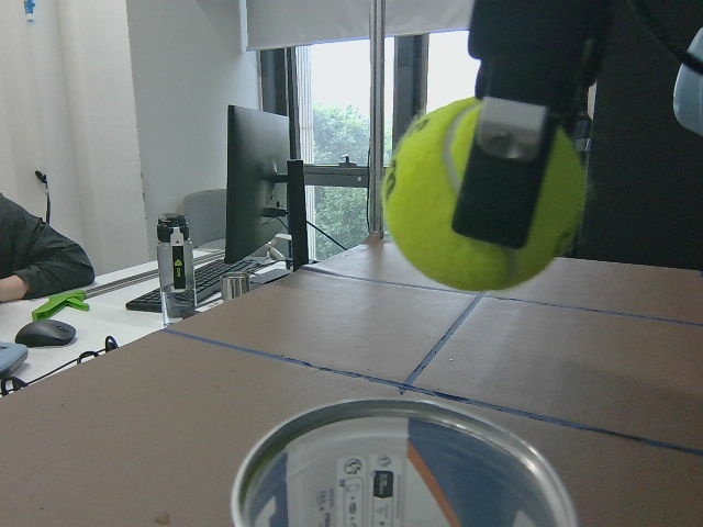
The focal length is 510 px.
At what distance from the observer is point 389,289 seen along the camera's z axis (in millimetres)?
991

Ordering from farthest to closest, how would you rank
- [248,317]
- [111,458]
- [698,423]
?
[248,317] → [698,423] → [111,458]

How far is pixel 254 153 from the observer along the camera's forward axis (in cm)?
111.4

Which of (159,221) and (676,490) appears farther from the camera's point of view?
(159,221)

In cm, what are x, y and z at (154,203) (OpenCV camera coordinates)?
(-89.0, -28.3, 230.1)

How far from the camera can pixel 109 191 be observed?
7.608 ft

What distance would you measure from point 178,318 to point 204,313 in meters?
0.21

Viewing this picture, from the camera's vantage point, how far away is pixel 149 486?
0.43 metres

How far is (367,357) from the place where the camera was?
2.257 feet

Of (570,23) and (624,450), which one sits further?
(624,450)

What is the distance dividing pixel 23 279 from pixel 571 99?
4.468 ft

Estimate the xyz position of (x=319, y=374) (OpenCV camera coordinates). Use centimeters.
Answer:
(-4.1, 13.5, 63.8)

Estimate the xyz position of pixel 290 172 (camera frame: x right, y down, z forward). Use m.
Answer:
(-0.149, -0.227, 1.241)

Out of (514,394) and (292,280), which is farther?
(292,280)

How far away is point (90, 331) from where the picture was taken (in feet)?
3.41

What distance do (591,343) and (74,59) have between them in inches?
93.76

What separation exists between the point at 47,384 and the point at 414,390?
17.24 inches

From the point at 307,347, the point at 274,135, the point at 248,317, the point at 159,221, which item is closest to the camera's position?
the point at 307,347

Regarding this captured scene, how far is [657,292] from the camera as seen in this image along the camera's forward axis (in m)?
0.97

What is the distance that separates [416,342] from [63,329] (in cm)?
70.0

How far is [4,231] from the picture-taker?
49.10 inches

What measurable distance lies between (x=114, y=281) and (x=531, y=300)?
1.04m

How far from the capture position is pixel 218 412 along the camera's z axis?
21.77 inches
